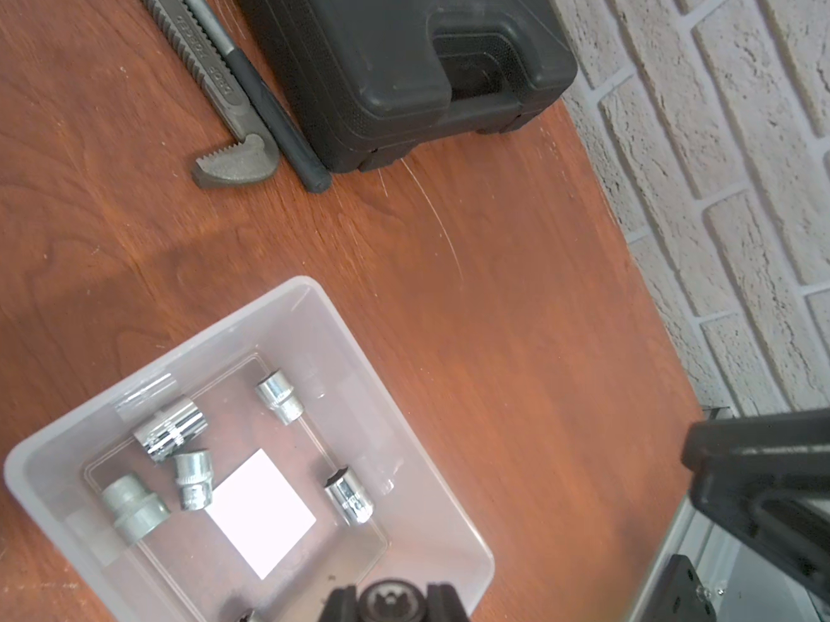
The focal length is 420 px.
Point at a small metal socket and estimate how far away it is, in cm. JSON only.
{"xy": [274, 388], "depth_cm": 21.7}
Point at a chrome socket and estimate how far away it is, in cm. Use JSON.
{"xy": [136, 507], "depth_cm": 16.8}
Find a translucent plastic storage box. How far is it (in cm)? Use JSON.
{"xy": [178, 586], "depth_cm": 18.4}
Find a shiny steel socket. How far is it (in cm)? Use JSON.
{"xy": [178, 422], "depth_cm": 18.4}
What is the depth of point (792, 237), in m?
0.414
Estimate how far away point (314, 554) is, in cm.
21.6
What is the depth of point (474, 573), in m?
0.184
